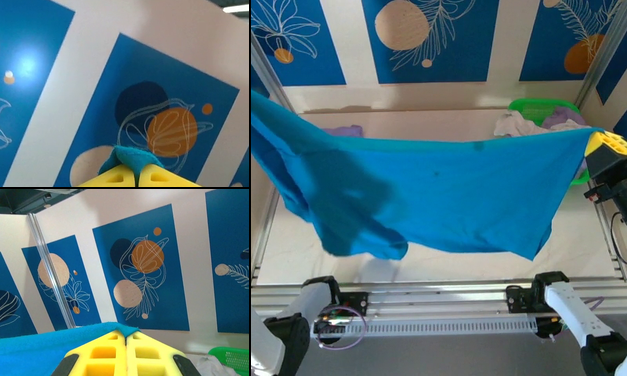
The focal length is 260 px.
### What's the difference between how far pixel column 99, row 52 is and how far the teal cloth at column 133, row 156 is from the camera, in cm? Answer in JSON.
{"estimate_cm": 59.4}

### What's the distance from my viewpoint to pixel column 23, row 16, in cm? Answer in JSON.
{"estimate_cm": 63.2}

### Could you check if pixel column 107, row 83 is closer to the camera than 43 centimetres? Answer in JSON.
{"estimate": false}

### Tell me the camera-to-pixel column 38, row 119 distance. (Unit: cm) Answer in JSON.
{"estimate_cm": 69.7}

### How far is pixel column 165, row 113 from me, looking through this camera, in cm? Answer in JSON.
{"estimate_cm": 76.6}

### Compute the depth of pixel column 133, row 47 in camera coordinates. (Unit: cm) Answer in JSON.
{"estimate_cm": 70.2}

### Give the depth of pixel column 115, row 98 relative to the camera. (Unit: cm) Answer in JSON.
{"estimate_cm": 72.6}

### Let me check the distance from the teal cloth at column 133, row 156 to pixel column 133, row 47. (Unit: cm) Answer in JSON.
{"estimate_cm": 62.7}

